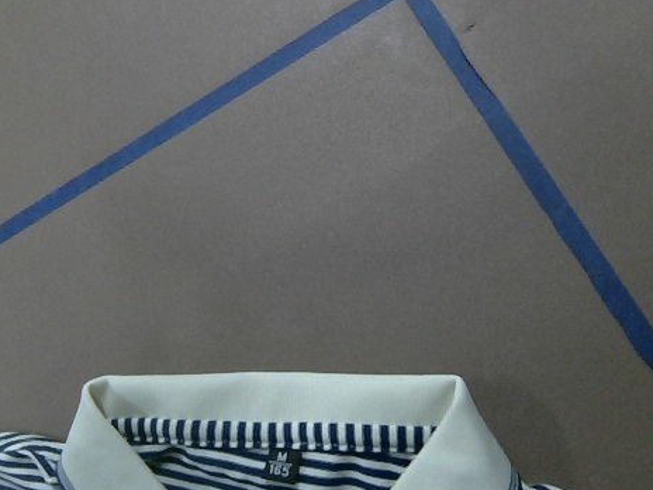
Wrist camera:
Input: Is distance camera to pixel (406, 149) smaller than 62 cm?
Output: yes
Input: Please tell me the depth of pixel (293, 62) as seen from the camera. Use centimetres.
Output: roughly 31.6 cm
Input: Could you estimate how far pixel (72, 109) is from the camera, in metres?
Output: roughly 0.338 m
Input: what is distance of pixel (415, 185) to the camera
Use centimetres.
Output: roughly 28.8 cm
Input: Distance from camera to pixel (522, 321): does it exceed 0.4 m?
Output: no
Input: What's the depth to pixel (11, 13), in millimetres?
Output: roughly 363 mm
